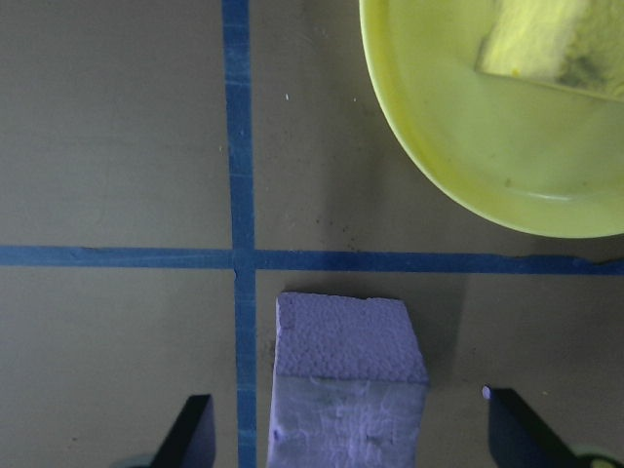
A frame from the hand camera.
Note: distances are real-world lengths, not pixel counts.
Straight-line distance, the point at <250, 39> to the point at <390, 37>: 53 mm.
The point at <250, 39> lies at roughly 173 mm from the camera.
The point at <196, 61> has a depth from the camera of 175 mm.
